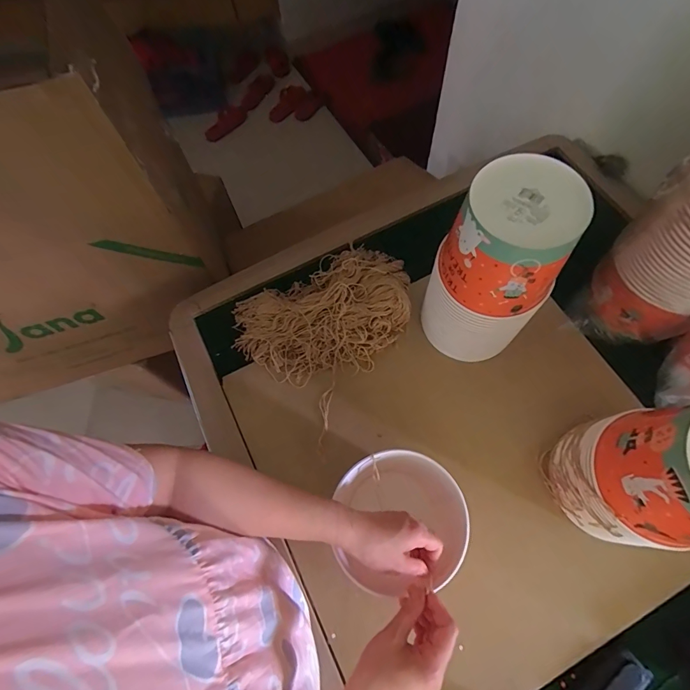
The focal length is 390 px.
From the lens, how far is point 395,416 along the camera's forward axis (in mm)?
644

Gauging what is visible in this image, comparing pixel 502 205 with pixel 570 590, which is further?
pixel 570 590

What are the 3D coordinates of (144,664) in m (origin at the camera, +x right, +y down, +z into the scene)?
(-0.123, 0.196, 0.239)

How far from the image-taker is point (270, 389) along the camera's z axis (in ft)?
2.196

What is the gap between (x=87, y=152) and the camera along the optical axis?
1.799ft

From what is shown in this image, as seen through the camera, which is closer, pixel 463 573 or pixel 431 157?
pixel 463 573

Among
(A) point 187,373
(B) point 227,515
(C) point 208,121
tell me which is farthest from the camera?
(C) point 208,121

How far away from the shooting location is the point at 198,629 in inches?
11.12

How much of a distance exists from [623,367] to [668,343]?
77 mm

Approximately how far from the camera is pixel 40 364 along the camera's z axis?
0.910m

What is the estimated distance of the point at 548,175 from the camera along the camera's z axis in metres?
0.441

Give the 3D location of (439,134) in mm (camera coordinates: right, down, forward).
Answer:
(306, -680, 1271)

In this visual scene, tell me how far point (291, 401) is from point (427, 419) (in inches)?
9.02

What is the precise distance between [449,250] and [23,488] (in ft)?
1.539

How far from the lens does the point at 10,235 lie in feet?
2.082

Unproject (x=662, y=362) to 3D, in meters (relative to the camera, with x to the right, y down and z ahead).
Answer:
(0.503, 0.028, 0.619)

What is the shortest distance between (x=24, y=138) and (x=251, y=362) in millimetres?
426

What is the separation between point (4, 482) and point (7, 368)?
0.869m

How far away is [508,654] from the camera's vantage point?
508 millimetres

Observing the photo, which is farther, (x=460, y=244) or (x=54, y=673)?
(x=460, y=244)

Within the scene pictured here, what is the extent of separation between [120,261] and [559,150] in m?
0.921

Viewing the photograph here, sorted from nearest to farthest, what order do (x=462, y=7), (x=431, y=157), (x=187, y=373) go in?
1. (x=187, y=373)
2. (x=462, y=7)
3. (x=431, y=157)

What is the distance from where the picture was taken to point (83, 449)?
291 millimetres
